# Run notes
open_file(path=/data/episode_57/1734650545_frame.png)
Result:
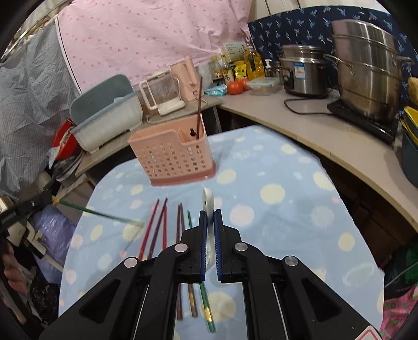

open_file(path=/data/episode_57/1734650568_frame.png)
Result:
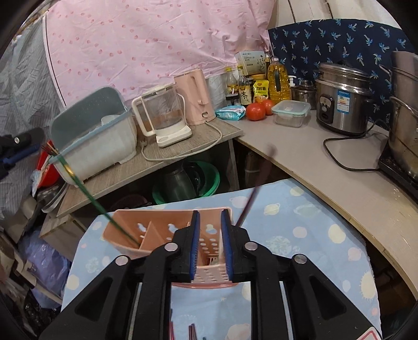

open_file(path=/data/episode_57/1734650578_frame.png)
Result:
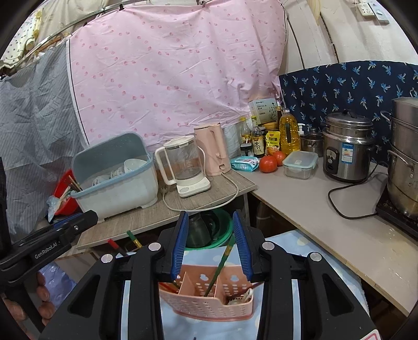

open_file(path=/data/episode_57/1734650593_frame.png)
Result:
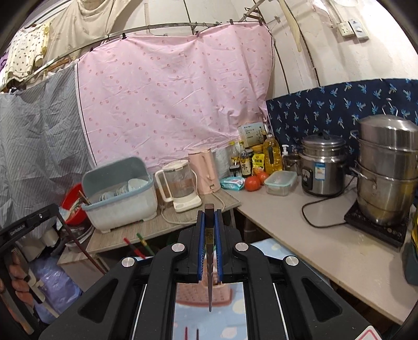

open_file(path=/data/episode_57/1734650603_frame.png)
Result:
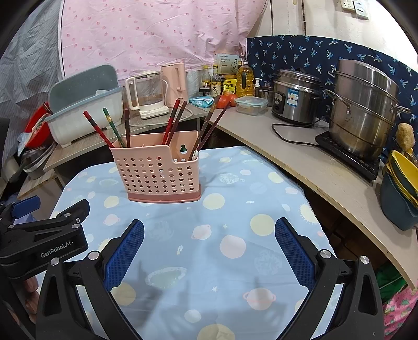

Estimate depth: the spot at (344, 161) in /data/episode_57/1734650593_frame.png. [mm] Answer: approximately 531 mm
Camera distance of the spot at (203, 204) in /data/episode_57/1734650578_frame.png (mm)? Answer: approximately 596 mm
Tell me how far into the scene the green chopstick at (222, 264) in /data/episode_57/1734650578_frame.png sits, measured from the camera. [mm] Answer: approximately 237 mm
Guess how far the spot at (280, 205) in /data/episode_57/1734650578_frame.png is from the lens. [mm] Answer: approximately 524 mm
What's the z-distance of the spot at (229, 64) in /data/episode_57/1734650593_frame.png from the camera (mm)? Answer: approximately 944 mm
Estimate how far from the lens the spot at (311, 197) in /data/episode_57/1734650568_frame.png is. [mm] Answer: approximately 339 mm
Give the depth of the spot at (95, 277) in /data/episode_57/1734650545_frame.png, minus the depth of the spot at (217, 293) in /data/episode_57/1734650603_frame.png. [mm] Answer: 33 mm
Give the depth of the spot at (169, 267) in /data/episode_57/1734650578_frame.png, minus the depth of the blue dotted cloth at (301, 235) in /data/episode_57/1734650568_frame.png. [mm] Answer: -209 mm
